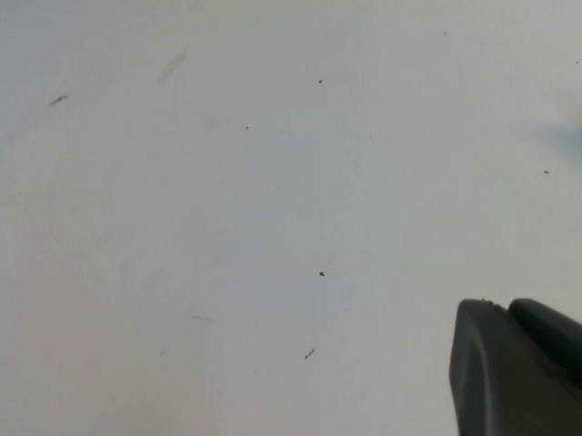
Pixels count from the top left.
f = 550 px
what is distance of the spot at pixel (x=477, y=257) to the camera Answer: Close to 0.294 metres.
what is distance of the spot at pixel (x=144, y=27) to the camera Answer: Close to 0.509 metres.
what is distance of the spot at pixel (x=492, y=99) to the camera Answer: Close to 0.409 metres.
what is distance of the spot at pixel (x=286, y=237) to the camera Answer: Close to 0.308 metres.
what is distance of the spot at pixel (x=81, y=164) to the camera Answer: Close to 0.360 metres.
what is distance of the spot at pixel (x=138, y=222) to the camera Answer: Close to 0.319 metres.
